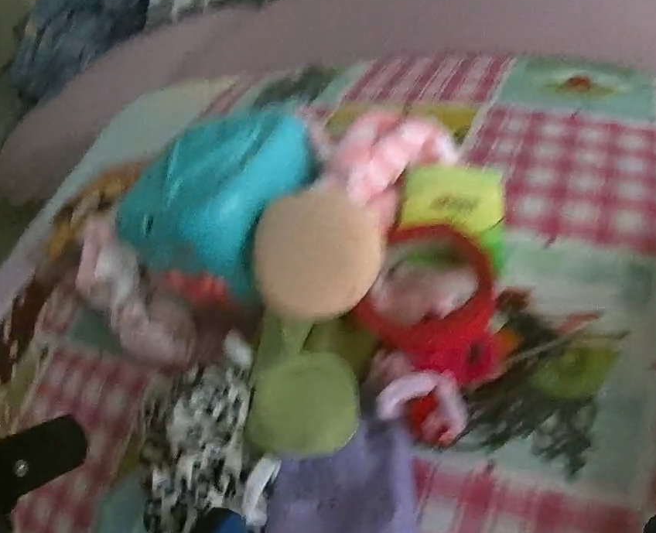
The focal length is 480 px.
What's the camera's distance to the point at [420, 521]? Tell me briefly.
The point at [420, 521] has a depth from the camera of 15.3 cm.

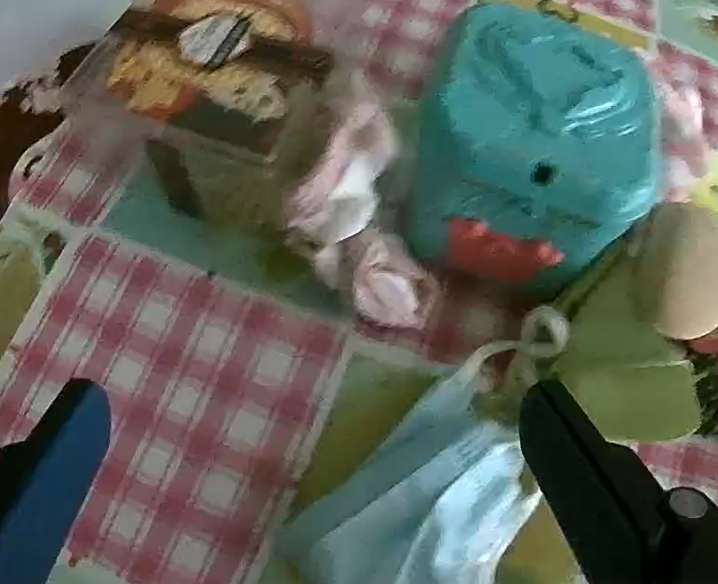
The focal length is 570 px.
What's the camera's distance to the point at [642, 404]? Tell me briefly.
The point at [642, 404] has a depth from the camera of 18.2 cm.

